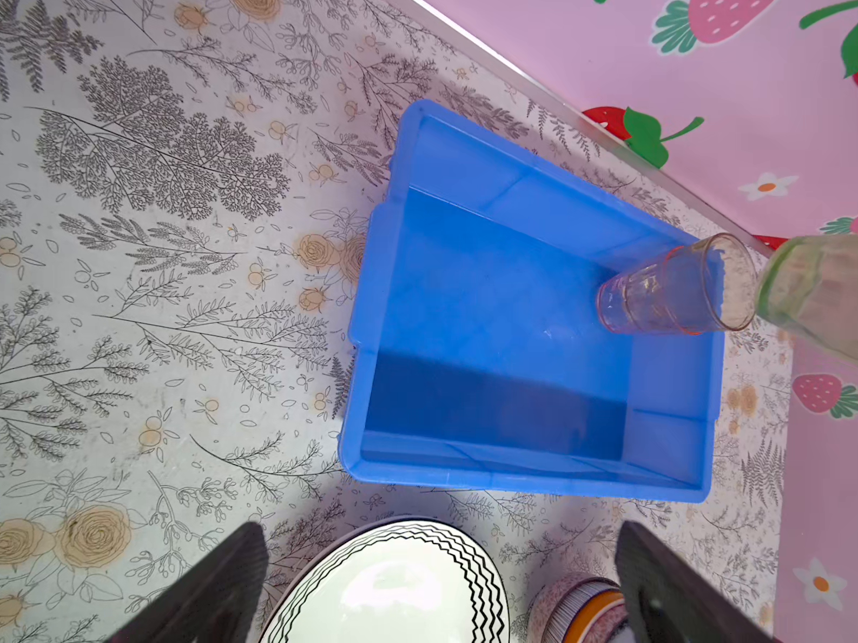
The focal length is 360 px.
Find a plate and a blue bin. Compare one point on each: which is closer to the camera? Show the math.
Plate: pixel (406, 583), depth ≈ 31.5 cm
Blue bin: pixel (500, 393), depth ≈ 37.4 cm
Depths: 31.5 < 37.4
Closer to the camera: plate
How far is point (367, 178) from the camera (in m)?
0.34
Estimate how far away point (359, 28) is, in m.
0.34
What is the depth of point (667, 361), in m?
0.41
